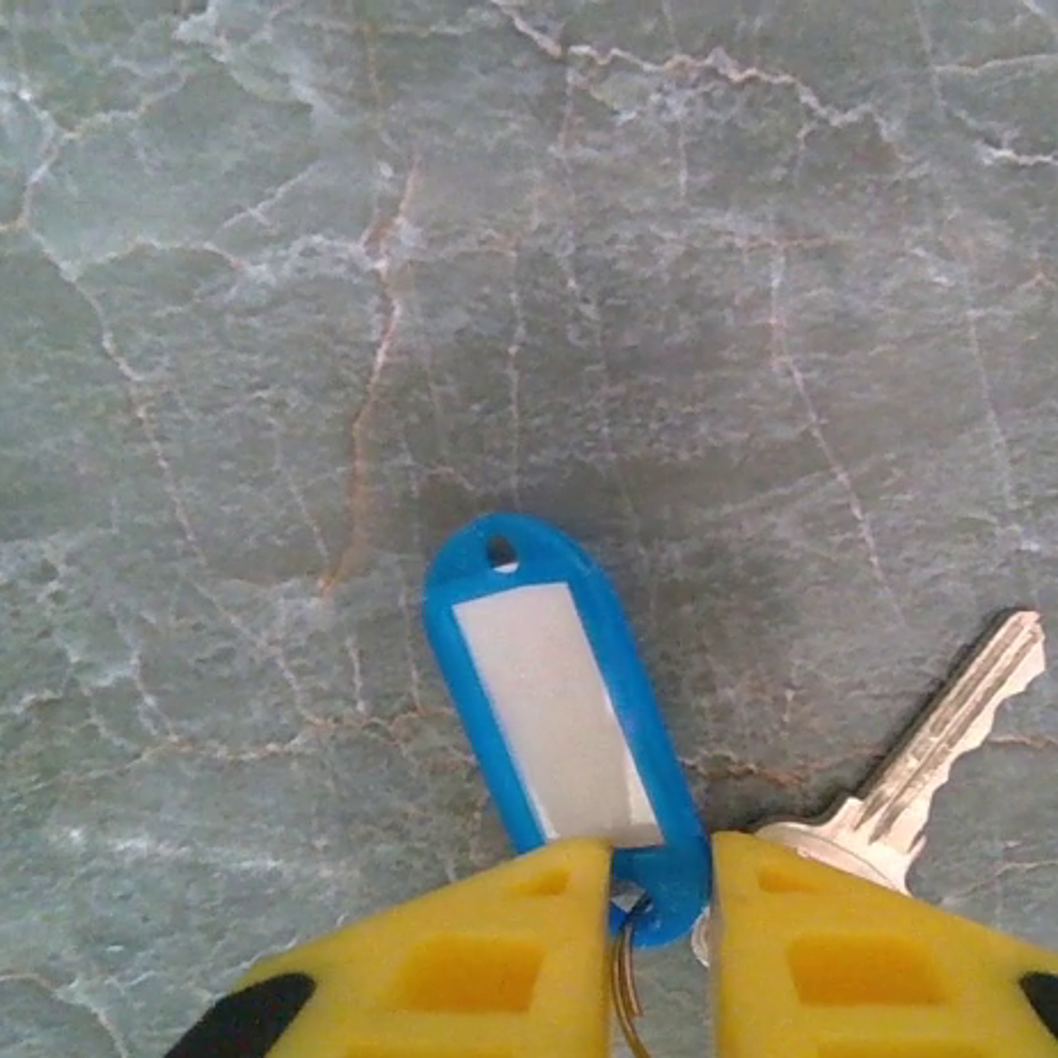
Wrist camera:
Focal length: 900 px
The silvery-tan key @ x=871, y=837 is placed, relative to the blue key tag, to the right in this shot.
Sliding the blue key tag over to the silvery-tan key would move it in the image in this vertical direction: down.
